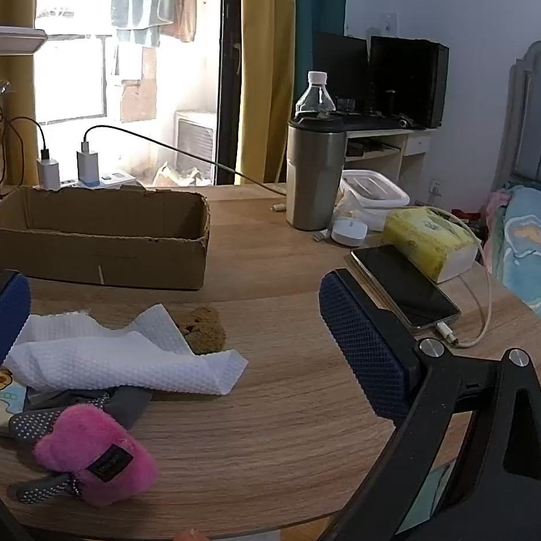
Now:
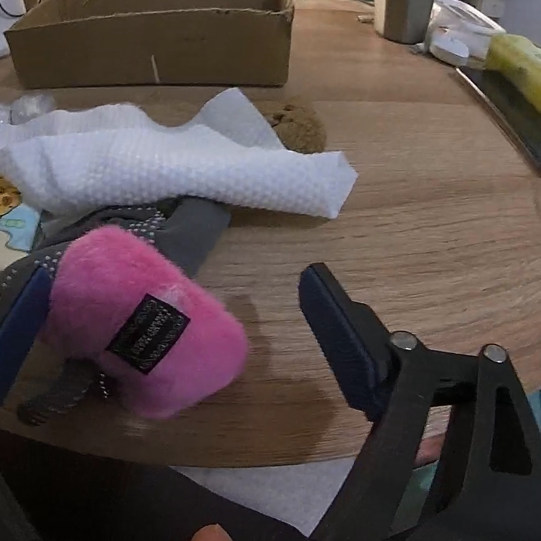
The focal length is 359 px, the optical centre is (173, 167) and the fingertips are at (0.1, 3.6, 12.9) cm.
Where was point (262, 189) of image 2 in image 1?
[173, 382]
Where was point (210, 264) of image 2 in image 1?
[140, 425]
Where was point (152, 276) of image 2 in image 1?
[114, 435]
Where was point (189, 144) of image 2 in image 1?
[127, 350]
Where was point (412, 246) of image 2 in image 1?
[285, 408]
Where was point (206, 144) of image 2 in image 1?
[139, 349]
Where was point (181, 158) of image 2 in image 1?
[121, 362]
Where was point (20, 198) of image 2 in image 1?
[11, 377]
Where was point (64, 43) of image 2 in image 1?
[29, 247]
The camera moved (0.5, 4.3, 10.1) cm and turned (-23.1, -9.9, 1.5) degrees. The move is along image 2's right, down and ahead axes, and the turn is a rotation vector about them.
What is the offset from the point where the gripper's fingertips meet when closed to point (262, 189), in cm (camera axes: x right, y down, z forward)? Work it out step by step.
In image 1: (173, 382)
Lens distortion: too large to triangulate
Estimated depth ~ 15.7 cm
Right of the camera = (x - centre x) * depth / focal length = (262 - 173) * 15.7 / 359 = 3.9 cm
Down from the camera = (y - centre y) * depth / focal length = (189 - 167) * 15.7 / 359 = 1.0 cm
Offset = (right, down, depth) - fingertips = (3.9, 1.0, 15.7) - (0.1, 3.6, 12.9) = (3.8, -2.6, 2.8) cm
Is that point where the fingertips would close? no
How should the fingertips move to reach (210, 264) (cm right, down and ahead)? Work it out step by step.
In image 1: (140, 425)
Lens distortion: too large to triangulate
Estimated depth ~ 16.5 cm
Right of the camera = (x - centre x) * depth / focal length = (210 - 173) * 16.5 / 359 = 1.7 cm
Down from the camera = (y - centre y) * depth / focal length = (264 - 167) * 16.5 / 359 = 4.5 cm
Offset = (right, down, depth) - fingertips = (1.7, 4.5, 16.5) - (0.1, 3.6, 12.9) = (1.6, 0.9, 3.6) cm
Is that point where the fingertips would close? no
